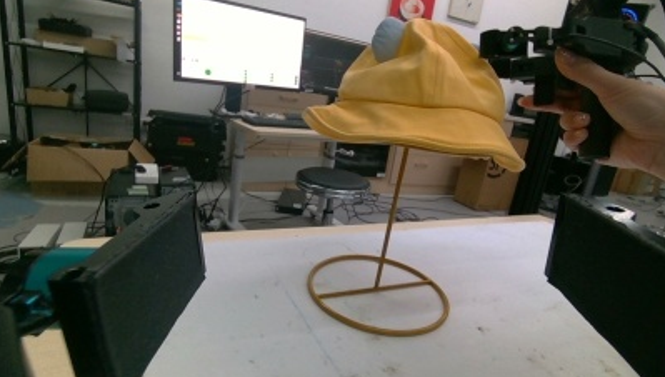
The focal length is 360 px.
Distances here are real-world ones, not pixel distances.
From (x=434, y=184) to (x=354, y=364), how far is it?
3.327m

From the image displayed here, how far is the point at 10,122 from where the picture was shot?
2531 millimetres

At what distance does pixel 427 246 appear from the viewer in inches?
22.27

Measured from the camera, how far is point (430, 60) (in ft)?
0.958

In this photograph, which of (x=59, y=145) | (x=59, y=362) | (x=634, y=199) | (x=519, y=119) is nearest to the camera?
(x=59, y=362)

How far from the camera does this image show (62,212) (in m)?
2.045

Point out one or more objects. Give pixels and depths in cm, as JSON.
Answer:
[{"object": "stand", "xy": [360, 321], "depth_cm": 35.9}]

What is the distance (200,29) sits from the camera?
1.595 meters

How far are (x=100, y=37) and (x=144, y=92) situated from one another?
48.3cm

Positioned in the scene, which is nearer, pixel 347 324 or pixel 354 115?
pixel 354 115

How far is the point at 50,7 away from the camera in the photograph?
2.601 m

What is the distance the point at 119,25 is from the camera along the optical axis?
9.072 feet

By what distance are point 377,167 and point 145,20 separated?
2.188m

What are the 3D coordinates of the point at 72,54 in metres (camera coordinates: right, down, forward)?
(-1.896, -0.980, 2.647)

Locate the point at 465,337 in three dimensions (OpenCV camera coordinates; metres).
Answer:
(0.132, 0.148, 0.355)

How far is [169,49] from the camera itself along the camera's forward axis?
285.0 centimetres

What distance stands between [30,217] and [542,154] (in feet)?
8.480

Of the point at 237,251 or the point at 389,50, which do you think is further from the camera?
the point at 237,251
